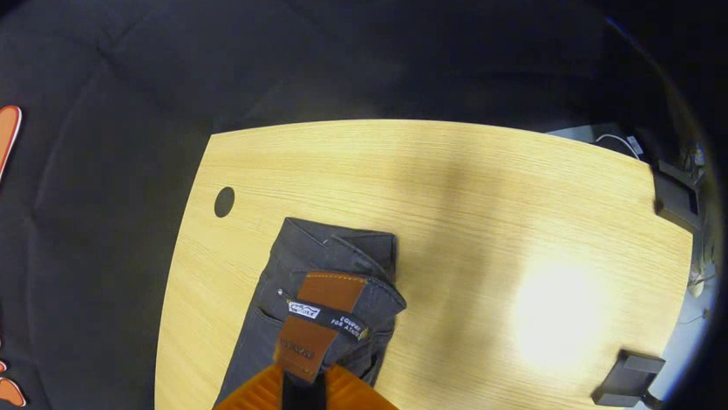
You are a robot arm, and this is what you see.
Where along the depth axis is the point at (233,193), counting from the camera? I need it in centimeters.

41.2 cm.

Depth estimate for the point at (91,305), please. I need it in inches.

11.0 in.

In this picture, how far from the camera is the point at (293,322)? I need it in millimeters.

123 mm.

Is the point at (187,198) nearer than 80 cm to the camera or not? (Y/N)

Y.

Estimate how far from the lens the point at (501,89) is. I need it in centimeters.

70.9 cm.

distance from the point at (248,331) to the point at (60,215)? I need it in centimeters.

35.7 cm.

